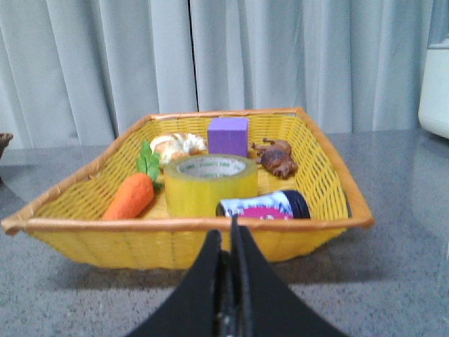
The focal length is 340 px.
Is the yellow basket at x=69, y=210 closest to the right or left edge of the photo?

left

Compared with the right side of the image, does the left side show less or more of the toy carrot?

more

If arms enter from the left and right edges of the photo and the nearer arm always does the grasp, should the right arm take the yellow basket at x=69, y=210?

no

